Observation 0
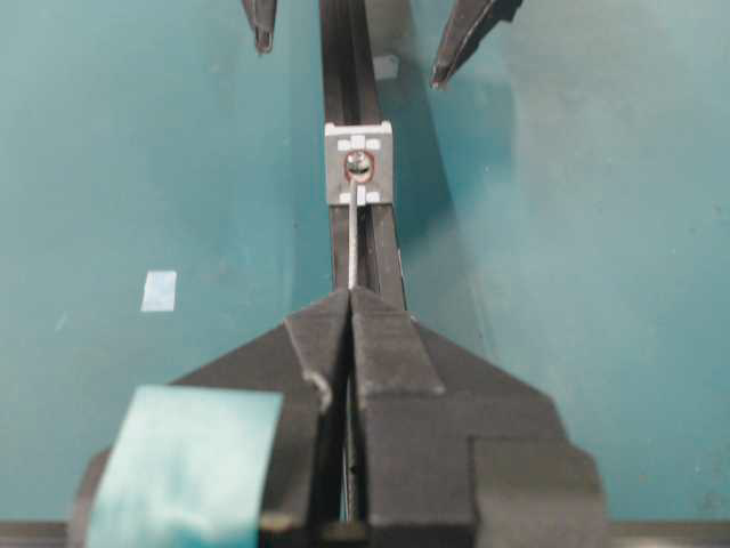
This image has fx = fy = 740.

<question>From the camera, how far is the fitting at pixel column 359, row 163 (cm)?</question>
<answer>Close to 21.6 cm.</answer>
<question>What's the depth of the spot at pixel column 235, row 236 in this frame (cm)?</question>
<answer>Its depth is about 27.2 cm.</answer>
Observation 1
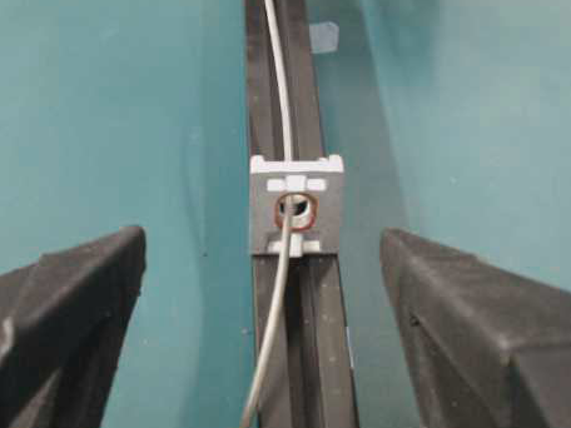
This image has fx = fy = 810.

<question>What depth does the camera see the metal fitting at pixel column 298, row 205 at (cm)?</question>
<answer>The depth is 17.5 cm.</answer>
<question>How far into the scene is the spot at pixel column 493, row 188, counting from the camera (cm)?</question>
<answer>The camera is 25.3 cm from the spot at pixel column 493, row 188.</answer>
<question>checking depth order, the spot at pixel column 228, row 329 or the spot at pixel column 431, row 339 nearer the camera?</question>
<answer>The spot at pixel column 431, row 339 is closer to the camera.</answer>
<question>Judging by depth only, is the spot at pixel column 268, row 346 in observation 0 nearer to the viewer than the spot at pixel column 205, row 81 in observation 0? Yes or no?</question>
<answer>Yes</answer>
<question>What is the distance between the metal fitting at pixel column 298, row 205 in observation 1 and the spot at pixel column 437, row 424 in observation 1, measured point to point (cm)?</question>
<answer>It's about 6.5 cm.</answer>
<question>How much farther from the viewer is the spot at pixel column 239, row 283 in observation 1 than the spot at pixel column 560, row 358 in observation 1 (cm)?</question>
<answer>The spot at pixel column 239, row 283 in observation 1 is 13.7 cm farther back.</answer>
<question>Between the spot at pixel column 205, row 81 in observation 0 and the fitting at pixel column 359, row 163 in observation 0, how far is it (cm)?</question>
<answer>Looks like 15.1 cm.</answer>
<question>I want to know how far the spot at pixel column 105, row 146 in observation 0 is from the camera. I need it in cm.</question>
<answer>Depth: 30.6 cm.</answer>
